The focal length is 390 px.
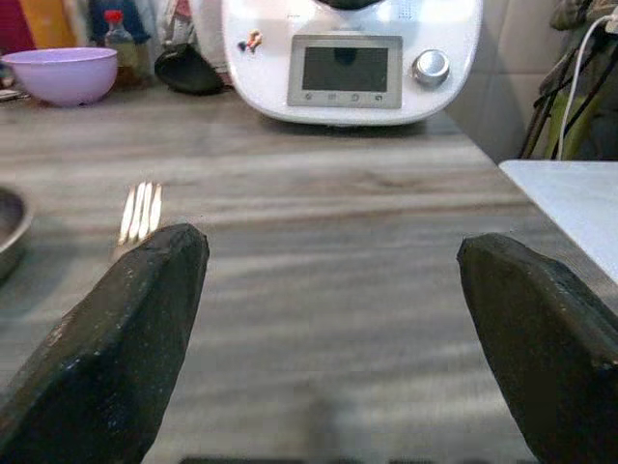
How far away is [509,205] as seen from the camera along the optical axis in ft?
0.953

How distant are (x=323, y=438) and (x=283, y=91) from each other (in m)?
0.355

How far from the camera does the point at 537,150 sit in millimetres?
663

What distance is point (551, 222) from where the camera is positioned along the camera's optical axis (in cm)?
27.1

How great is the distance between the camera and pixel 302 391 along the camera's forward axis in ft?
0.513

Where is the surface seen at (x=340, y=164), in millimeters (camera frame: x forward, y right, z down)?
(359, 31, -56)

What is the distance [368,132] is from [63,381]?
416 mm

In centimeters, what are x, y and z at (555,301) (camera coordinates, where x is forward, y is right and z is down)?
(6.7, 4.3, 1.3)

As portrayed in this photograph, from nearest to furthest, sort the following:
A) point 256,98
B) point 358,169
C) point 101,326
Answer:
point 101,326
point 358,169
point 256,98

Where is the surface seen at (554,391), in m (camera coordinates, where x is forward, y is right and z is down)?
(0.066, 0.042, 0.028)

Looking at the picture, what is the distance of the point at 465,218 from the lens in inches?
10.77

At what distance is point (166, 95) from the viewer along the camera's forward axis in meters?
0.588

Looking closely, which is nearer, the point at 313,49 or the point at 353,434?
the point at 353,434

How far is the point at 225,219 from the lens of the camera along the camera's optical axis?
0.893 ft

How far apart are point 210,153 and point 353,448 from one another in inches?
12.18

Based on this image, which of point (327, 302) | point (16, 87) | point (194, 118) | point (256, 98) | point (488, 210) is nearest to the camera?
point (327, 302)

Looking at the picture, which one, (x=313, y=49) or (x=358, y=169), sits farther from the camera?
(x=313, y=49)

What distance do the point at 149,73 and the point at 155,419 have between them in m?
0.690

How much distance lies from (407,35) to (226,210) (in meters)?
0.286

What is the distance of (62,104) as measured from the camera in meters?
0.536

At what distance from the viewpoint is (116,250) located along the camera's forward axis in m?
0.238

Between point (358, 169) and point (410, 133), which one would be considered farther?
point (410, 133)

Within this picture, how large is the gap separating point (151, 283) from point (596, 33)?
0.657 metres
